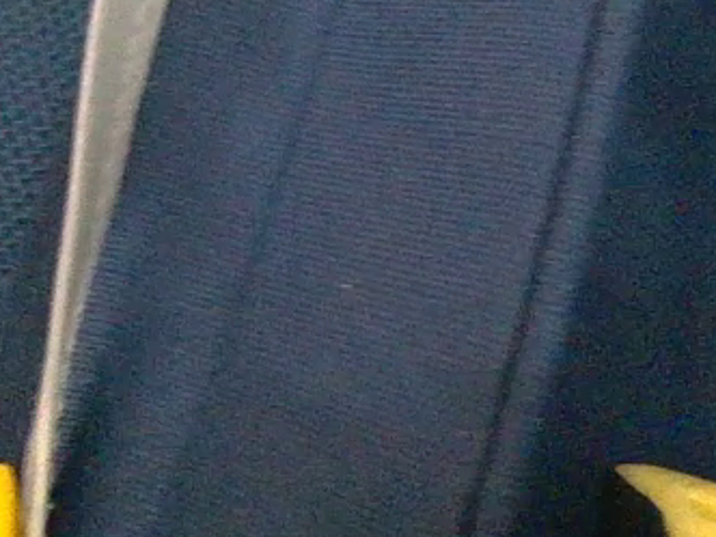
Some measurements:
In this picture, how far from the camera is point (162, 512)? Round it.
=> 4in
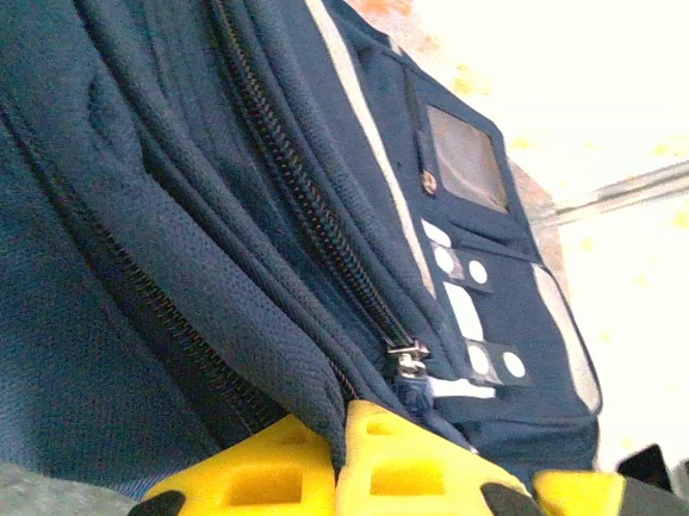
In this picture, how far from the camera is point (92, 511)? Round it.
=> 7in
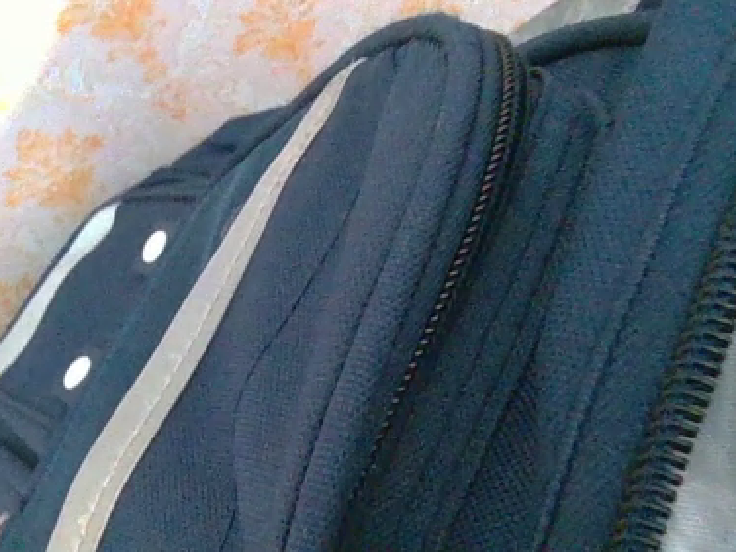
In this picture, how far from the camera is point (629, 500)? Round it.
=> 3in
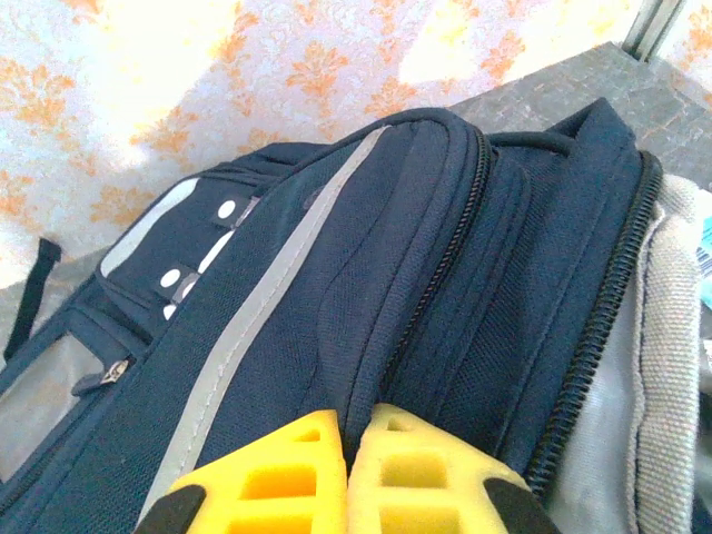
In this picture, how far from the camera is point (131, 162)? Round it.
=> 15in
